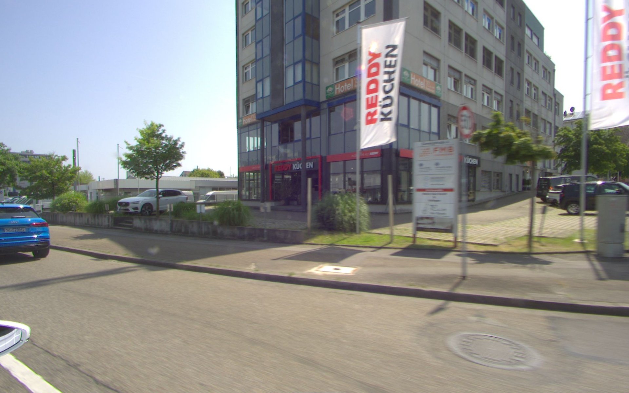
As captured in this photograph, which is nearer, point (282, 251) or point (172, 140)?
point (282, 251)

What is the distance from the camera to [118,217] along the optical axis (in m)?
18.4

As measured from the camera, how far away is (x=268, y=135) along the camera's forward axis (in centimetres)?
2797

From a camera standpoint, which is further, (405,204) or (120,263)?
(405,204)

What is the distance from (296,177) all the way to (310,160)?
4291 millimetres

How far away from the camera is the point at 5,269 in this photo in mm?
7531

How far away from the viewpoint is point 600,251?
7490mm

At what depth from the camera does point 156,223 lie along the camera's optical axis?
15.4 metres

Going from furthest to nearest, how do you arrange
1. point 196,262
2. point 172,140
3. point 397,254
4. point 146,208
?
point 146,208 > point 172,140 > point 397,254 > point 196,262

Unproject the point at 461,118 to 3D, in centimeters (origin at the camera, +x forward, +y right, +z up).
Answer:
(554, 252, 140)

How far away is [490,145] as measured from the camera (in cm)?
886

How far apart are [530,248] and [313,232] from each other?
6406mm

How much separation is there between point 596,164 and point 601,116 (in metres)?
23.7

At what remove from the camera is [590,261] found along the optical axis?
696 cm

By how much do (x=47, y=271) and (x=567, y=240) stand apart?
13.4 meters

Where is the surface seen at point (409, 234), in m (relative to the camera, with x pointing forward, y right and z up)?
(11.29, 3.31, -1.09)

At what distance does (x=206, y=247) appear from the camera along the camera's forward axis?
9.94 meters

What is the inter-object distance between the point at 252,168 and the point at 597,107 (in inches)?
981

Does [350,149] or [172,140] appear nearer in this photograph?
[172,140]

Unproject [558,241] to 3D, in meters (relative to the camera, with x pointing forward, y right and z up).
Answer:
(8.98, 6.80, -1.05)

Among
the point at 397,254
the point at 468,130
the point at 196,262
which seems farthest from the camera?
the point at 397,254

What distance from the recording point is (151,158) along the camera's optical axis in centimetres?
1548

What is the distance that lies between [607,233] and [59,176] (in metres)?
32.2
